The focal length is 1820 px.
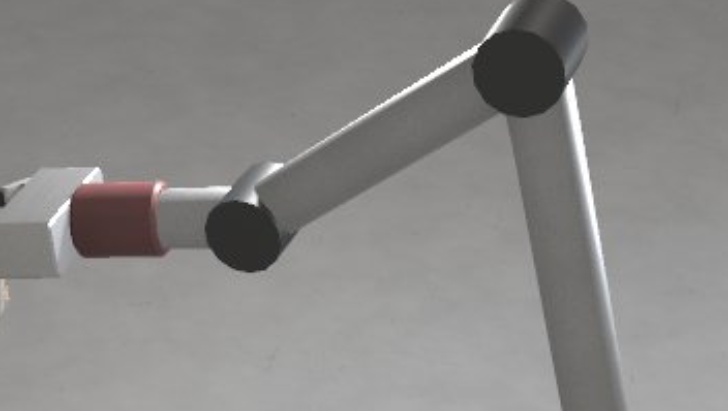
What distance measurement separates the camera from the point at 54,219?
1283mm

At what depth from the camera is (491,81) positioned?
112.4cm

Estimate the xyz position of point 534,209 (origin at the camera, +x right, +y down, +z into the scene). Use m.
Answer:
(0.108, 0.003, 1.168)

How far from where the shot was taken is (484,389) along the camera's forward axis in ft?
5.81

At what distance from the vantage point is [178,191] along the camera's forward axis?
51.63 inches

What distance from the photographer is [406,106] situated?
46.61 inches

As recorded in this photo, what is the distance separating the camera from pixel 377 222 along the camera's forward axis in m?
2.05

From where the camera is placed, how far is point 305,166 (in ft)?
4.09

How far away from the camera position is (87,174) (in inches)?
53.69

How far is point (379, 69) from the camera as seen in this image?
7.875 feet

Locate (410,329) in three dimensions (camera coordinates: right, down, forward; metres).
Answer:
(0.047, 0.126, 1.857)
